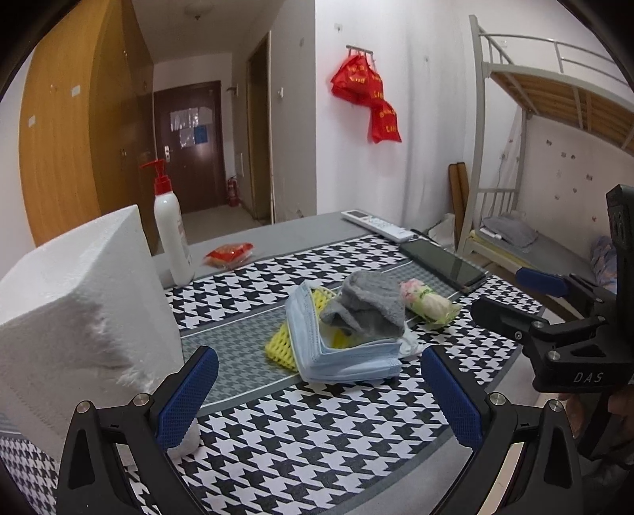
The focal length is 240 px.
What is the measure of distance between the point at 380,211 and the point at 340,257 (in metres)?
1.39

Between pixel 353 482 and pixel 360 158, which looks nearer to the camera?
pixel 353 482

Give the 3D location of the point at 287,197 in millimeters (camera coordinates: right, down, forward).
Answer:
(-236, -598, 1790)

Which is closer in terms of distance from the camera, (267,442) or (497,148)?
(267,442)

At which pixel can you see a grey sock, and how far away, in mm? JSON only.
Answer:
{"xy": [367, 307], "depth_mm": 228}

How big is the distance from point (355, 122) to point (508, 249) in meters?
1.17

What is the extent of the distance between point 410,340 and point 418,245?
0.802 ft

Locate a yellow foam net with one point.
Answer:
(279, 349)

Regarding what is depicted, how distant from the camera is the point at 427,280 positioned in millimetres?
353

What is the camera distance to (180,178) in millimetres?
3018

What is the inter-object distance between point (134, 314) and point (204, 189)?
3820 mm

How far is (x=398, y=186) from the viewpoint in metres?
1.66

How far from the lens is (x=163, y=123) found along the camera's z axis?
8.091ft

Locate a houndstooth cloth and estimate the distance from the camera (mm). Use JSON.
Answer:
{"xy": [317, 428], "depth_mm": 171}

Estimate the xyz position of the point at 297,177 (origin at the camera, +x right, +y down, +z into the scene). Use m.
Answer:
(-0.144, -0.663, 1.553)

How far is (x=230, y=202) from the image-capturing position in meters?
3.42

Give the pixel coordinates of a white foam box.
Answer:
(75, 317)

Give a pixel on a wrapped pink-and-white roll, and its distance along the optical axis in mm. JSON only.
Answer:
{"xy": [426, 303], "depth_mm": 258}

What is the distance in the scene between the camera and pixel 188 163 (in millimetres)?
2974

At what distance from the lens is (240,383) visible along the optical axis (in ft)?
0.68

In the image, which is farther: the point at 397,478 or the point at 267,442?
the point at 267,442

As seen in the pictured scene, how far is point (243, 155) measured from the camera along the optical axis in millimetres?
2715
